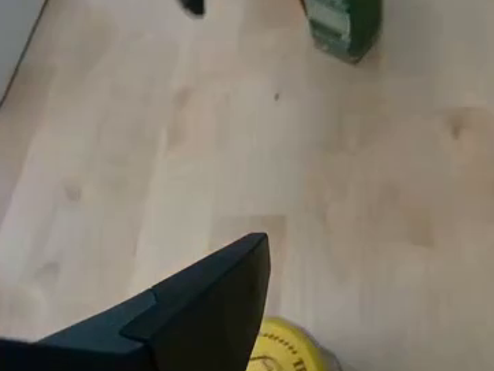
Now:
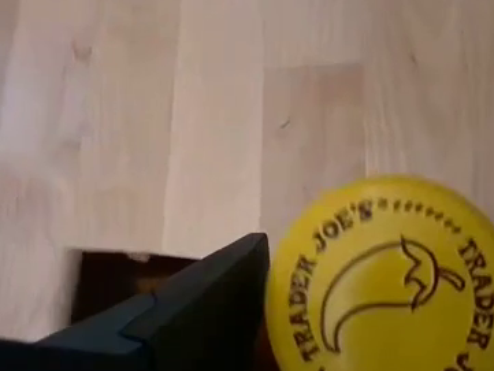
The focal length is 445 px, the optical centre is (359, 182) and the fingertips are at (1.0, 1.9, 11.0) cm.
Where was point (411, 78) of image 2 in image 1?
[320, 230]
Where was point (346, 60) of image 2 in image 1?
[276, 213]
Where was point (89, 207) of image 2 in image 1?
[60, 316]
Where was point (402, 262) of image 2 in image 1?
[260, 368]
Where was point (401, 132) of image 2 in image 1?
[311, 271]
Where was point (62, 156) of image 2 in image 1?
[43, 274]
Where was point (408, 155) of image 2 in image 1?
[313, 285]
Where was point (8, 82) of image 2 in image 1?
[8, 214]
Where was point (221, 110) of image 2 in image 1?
[176, 244]
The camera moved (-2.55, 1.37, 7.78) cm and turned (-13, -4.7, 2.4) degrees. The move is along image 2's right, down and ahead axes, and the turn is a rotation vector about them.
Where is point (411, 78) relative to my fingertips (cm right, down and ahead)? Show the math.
Match in image 1: (320, 230)
Lens distortion: small
Corrected for the turn = (320, 230) rotated by (13, 4.7, -2.4) degrees = (357, 129)
Disparity in x = 357 - 411 = -54 px
Pixels from centre = 357 - 359 = -2 px
Depth = (focal length × move right - pixels from centre × move ahead) / disparity = (445 × (-2.55) - (-2) × 7.78) / (-54) = (-1134.75 - (-15.56)) / (-54) = -1119.19 / (-54) = 20.7 cm
Right of the camera = (x - centre x) × depth / focal length = (411 - 359) × 20.7 / 445 = 2.4 cm
Down from the camera = (y - centre y) × depth / focal length = (78 - 182) × 20.7 / 445 = -4.8 cm
Offset = (right, down, depth) - fingertips = (2.4, -4.8, 20.7) - (1.0, 1.9, 11.0) = (1.4, -6.7, 9.7) cm
If I closed now, would that point be between the fingertips? no
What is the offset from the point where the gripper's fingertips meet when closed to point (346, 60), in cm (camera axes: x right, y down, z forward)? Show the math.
Match in image 1: (276, 213)
Lens distortion: small
Corrected for the turn = (276, 213) rotated by (13, 4.7, -2.4) degrees = (312, 114)
Disparity in y = 114 - 60 = 54 px
Pixels from centre = 114 - 182 = -68 px
Depth = (focal length × move down - pixels from centre × move ahead) / disparity = (445 × 1.37 - (-68) × 7.78) / 54 = (609.65 - (-529.04)) / 54 = 1138.69 / 54 = 21.1 cm
Right of the camera = (x - centre x) × depth / focal length = (346 - 359) × 21.1 / 445 = -0.6 cm
Down from the camera = (y - centre y) × depth / focal length = (60 - 182) × 21.1 / 445 = -5.8 cm
Offset = (right, down, depth) - fingertips = (-0.6, -5.8, 21.1) - (1.0, 1.9, 11.0) = (-1.6, -7.7, 10.1) cm
If I closed now, would that point be between the fingertips? no
